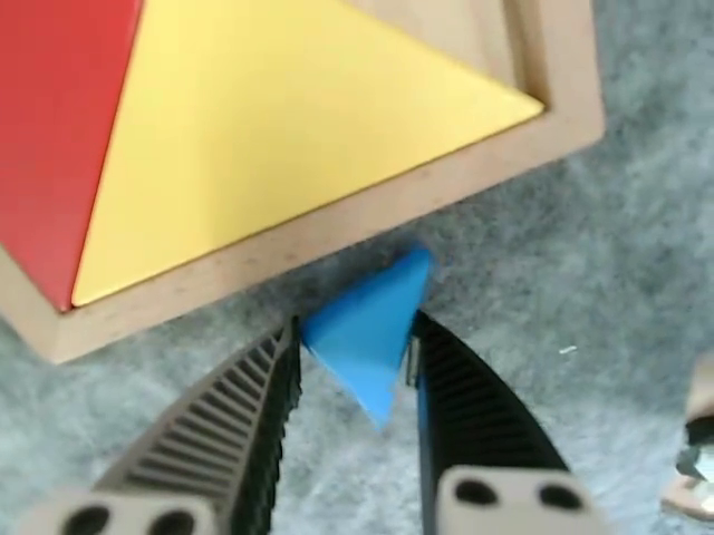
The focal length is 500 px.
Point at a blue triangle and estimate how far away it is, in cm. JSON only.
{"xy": [366, 318], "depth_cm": 11.2}
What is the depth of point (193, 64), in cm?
8.7
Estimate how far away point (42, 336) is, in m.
0.11
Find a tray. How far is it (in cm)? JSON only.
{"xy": [336, 240], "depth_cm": 10.7}
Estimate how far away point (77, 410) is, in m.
0.12
